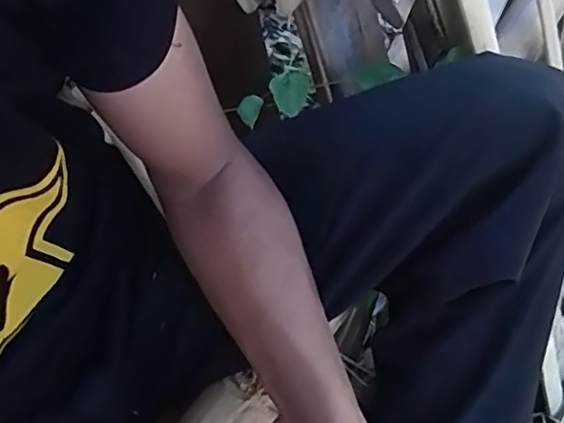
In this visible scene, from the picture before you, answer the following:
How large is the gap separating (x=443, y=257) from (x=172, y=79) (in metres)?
0.196

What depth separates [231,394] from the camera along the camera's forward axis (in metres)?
0.424

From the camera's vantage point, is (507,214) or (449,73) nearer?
(507,214)

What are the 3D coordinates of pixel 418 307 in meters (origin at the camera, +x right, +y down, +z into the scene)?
(0.095, 0.066, 0.389)

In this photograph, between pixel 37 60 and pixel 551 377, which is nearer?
pixel 37 60

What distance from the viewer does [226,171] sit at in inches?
13.69

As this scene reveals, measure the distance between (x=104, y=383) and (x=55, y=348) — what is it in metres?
0.041

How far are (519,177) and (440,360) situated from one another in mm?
148

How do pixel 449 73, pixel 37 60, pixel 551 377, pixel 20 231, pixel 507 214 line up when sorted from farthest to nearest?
pixel 551 377 > pixel 449 73 > pixel 507 214 > pixel 20 231 > pixel 37 60

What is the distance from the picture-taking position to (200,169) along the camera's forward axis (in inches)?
13.48

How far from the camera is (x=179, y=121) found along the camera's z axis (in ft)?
1.025

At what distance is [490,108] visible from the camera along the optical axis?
0.334 m

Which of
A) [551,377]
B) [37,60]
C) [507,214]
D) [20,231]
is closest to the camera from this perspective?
[37,60]

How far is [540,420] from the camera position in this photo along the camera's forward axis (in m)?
0.651

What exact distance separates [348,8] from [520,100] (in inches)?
7.64

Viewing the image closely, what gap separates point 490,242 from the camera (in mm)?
336

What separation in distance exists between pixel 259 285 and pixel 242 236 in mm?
31

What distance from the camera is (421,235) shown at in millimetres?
360

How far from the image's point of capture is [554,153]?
0.312 metres

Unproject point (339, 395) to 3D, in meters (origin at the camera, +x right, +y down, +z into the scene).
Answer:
(0.032, 0.100, 0.314)

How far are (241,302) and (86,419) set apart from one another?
0.425 ft

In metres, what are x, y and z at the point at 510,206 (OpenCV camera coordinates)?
(0.135, -0.003, 0.327)

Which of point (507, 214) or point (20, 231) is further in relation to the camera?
point (507, 214)
